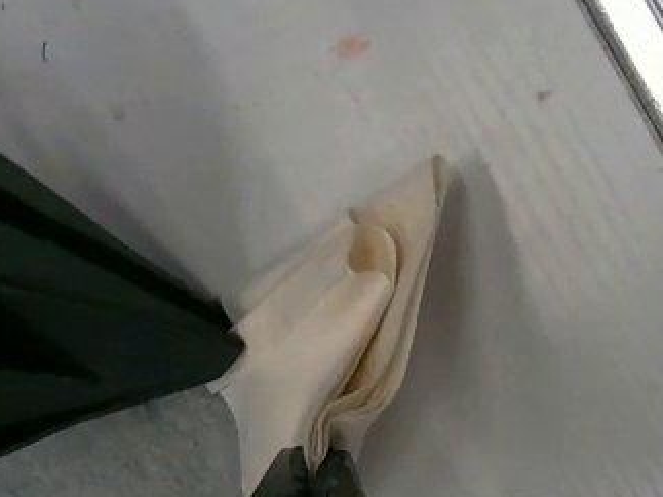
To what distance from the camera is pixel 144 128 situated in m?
0.221

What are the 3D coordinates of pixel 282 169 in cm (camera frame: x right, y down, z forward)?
(-1.2, -1.9, 20.3)

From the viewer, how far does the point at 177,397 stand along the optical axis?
227 millimetres

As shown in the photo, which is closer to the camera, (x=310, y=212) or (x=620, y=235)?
(x=620, y=235)

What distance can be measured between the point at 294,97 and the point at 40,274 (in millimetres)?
76

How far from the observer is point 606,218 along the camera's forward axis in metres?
0.167

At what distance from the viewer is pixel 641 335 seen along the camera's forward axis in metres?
0.166

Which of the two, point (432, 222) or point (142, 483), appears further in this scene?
point (142, 483)

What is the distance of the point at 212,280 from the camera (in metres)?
0.216

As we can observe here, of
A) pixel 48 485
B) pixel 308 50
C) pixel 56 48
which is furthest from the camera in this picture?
pixel 48 485

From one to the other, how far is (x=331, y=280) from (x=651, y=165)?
0.072 metres

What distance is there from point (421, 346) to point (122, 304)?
0.228 ft

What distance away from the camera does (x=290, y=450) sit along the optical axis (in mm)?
137

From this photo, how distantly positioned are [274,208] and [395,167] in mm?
35

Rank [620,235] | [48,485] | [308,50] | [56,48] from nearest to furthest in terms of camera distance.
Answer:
[620,235] < [308,50] < [56,48] < [48,485]

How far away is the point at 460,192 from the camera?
182 millimetres

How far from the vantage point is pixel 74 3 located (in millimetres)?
227

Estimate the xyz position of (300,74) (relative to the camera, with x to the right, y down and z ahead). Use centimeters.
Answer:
(-0.7, -4.1, 19.8)

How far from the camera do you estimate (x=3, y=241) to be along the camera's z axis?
15.5cm

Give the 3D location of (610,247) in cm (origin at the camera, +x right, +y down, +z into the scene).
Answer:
(5.9, 0.0, 16.8)

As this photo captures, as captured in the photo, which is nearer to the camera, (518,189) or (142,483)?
(518,189)

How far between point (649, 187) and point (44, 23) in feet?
0.554

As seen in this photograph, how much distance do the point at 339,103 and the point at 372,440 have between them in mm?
83
